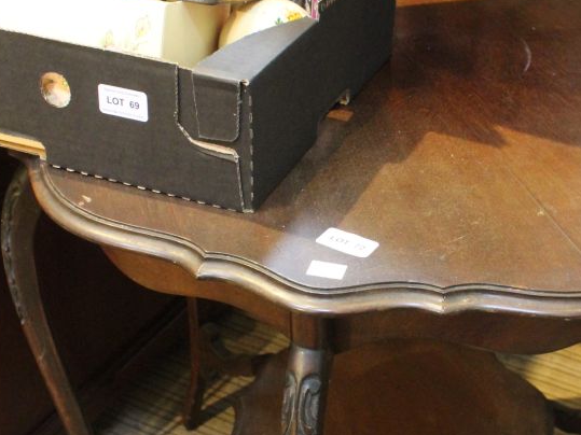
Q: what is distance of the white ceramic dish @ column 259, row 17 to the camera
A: 1.842 metres
